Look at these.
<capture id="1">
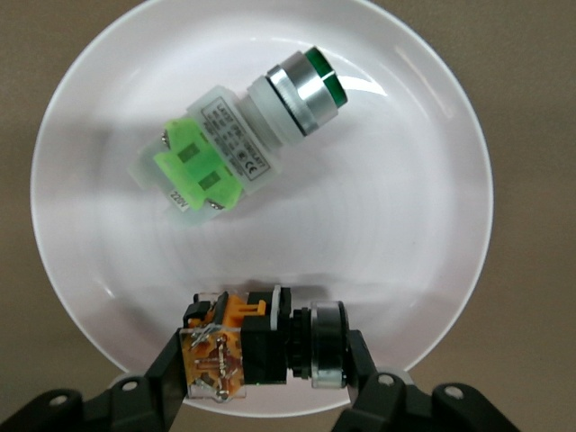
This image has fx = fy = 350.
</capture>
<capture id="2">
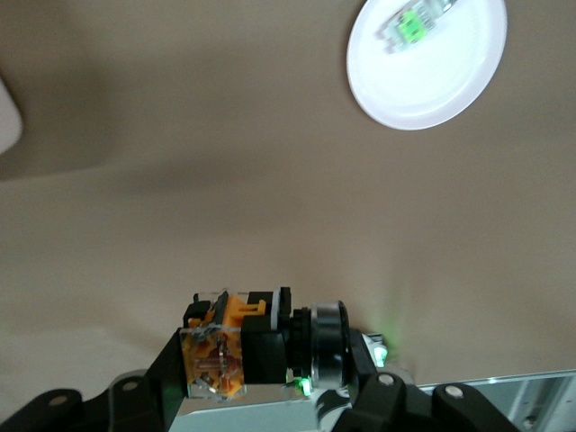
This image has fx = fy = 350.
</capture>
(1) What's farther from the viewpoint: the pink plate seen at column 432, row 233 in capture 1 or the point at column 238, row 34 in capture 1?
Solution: pink plate seen at column 432, row 233 in capture 1
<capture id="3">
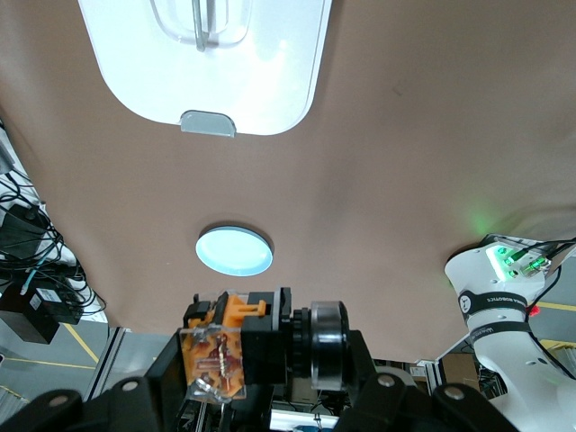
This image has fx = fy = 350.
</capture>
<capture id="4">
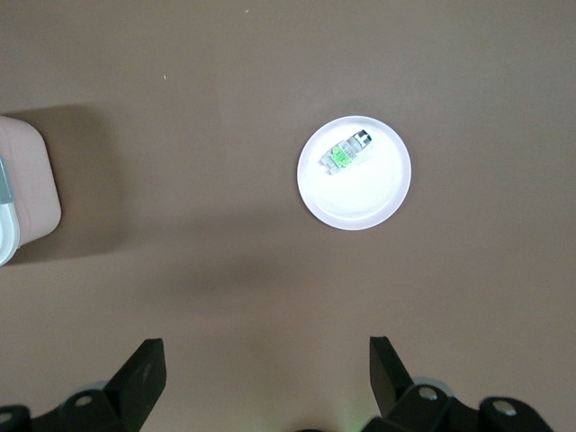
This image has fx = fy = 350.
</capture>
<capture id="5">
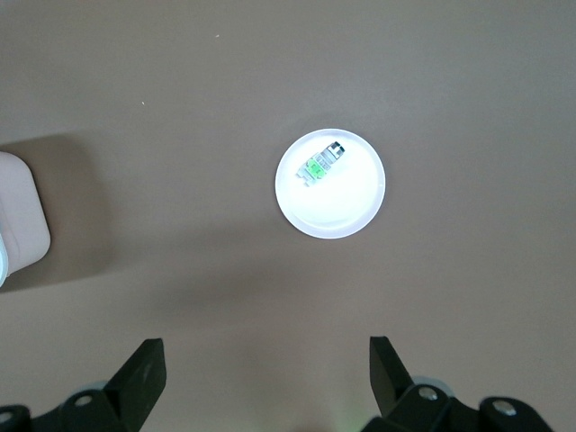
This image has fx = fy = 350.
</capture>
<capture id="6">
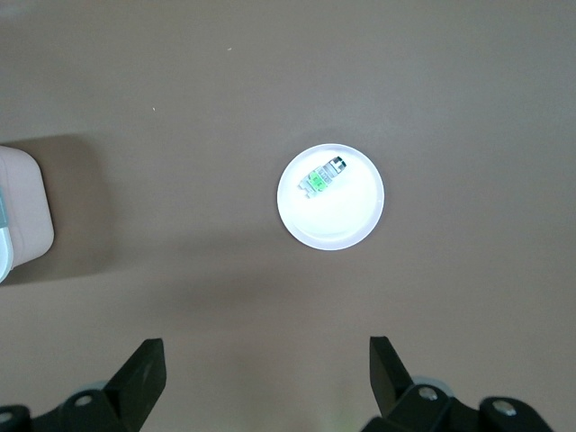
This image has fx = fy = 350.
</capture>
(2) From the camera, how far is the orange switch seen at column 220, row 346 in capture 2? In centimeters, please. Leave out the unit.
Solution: 13.4
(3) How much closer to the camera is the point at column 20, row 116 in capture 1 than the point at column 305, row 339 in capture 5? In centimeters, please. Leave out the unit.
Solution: 50.3
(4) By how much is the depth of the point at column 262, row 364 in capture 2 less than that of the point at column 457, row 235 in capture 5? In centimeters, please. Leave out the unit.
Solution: 47.6
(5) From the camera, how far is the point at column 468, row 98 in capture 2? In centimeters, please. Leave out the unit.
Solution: 44.1
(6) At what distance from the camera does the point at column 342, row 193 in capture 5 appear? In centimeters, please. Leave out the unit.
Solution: 60.3
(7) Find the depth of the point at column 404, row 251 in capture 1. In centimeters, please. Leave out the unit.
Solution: 16.1
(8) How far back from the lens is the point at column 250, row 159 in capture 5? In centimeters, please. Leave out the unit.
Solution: 59.6
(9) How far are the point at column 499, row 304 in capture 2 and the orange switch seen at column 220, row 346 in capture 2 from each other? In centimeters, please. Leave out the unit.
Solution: 69.6
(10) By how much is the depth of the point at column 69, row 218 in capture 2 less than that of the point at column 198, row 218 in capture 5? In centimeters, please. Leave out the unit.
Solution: 8.7
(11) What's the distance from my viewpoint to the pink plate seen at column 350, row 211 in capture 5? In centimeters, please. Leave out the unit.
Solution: 60.6
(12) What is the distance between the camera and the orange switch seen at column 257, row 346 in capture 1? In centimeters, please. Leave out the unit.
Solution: 13.4
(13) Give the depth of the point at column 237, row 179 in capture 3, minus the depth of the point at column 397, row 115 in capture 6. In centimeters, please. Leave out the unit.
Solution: 9.8
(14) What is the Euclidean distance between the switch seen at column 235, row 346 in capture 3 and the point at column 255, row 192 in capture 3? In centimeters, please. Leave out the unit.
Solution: 59.4
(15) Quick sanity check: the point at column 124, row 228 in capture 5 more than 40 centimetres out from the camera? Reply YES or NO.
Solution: YES
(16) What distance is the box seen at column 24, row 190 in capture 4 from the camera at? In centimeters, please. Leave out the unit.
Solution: 50.8
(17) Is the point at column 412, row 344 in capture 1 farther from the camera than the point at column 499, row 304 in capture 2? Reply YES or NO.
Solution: NO
